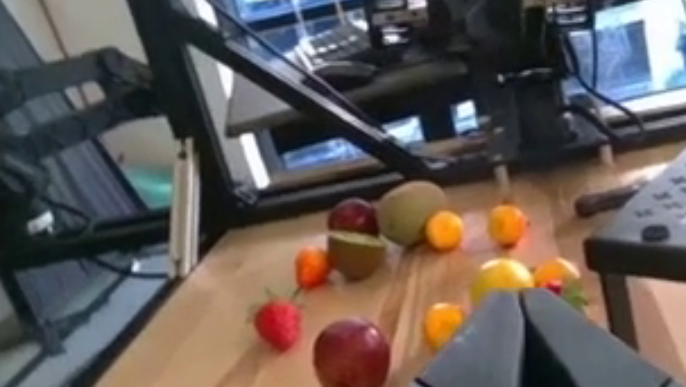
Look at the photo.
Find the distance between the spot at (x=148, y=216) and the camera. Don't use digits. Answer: Ninety-one centimetres
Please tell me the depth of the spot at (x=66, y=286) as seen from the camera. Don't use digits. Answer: Three hundred twenty-six centimetres
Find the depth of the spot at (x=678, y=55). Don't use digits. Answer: Three hundred thirty-two centimetres
